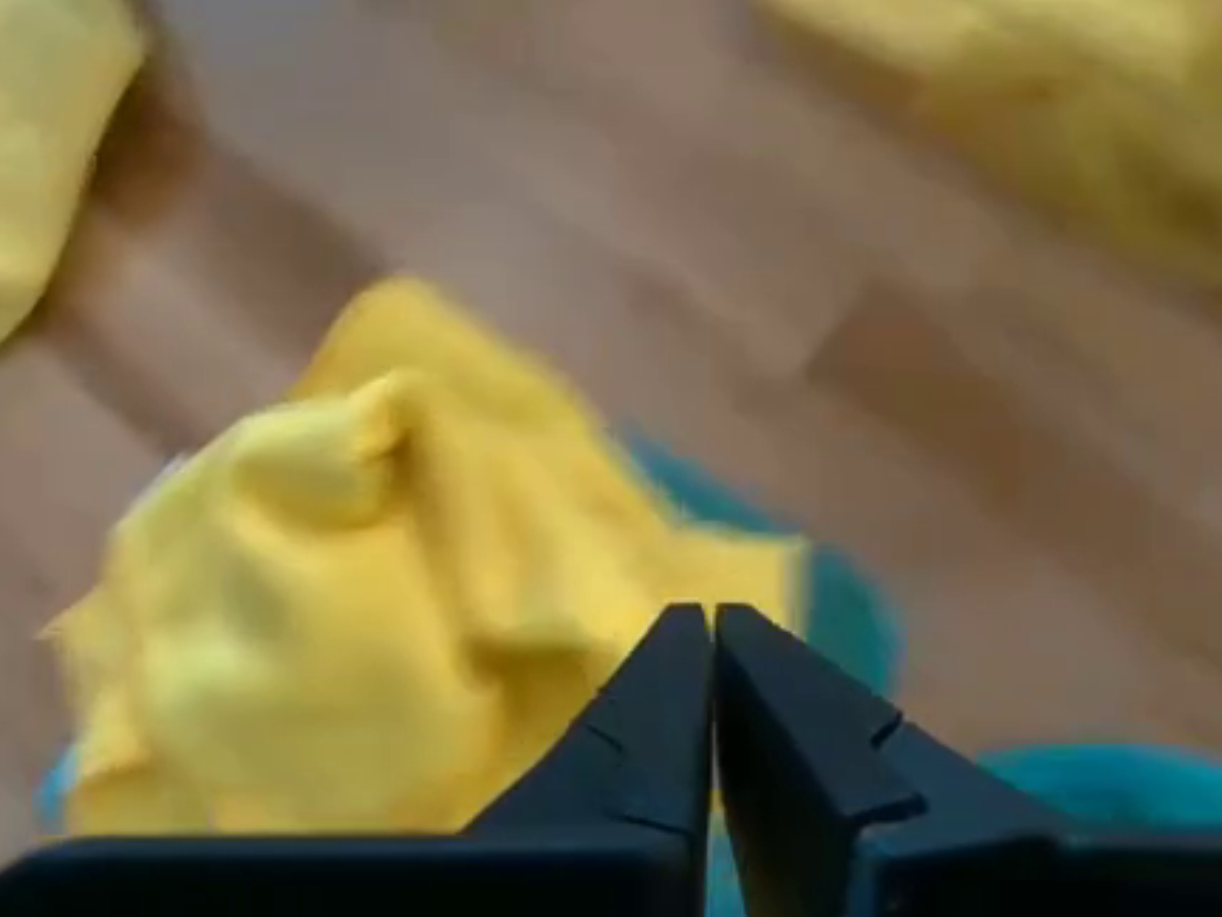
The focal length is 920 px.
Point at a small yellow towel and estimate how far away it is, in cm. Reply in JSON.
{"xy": [397, 570], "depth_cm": 19.5}
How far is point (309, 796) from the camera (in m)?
0.20
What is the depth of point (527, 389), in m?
0.24
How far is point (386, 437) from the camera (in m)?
0.19
